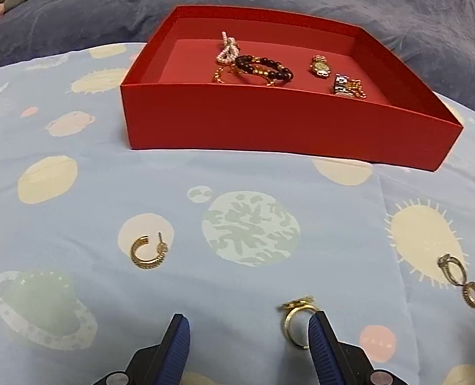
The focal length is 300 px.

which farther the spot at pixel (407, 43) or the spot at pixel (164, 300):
spot at pixel (407, 43)
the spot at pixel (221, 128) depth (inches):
7.5
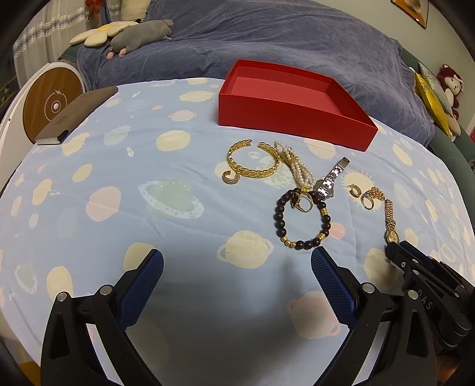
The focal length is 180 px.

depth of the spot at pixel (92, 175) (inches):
7.0
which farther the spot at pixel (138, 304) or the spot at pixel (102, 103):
spot at pixel (102, 103)
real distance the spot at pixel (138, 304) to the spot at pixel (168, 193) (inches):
4.7
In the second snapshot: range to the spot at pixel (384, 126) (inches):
13.6
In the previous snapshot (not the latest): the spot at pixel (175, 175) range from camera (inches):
7.2
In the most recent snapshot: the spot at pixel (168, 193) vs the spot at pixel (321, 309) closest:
spot at pixel (321, 309)
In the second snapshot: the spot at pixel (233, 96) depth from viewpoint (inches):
8.1
